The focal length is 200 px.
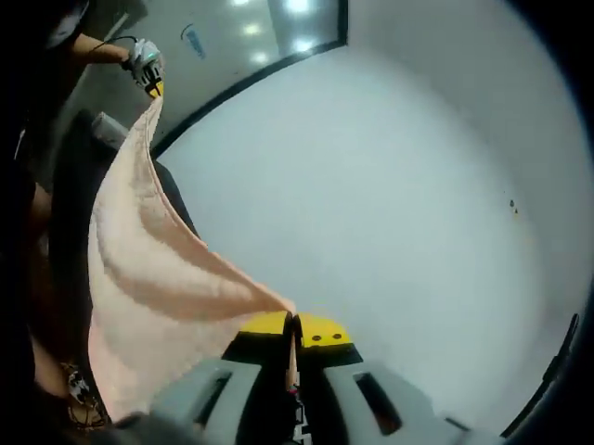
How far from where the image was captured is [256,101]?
975mm

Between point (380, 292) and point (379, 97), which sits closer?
point (380, 292)

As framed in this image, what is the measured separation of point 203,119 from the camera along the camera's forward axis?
100.4cm

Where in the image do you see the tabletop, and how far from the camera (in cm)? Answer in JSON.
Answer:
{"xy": [390, 185], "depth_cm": 78.6}

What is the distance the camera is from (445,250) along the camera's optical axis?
69.4cm

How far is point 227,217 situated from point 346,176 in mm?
556

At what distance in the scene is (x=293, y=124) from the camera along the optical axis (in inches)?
35.61

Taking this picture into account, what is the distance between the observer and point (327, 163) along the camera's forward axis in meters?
0.839

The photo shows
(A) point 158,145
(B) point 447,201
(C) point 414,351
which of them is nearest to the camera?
(C) point 414,351

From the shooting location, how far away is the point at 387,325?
2.184 ft

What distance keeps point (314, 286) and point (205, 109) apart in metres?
1.185

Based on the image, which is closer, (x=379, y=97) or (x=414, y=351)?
(x=414, y=351)

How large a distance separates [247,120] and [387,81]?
3.049 feet

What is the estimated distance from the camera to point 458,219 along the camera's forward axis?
710 mm

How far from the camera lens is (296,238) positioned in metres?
0.788

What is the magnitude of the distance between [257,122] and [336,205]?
60.8cm

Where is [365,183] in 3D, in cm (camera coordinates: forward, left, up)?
(80.2, -29.9, 16.9)

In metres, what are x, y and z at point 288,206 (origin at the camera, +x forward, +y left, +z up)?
(0.820, 0.033, 0.066)
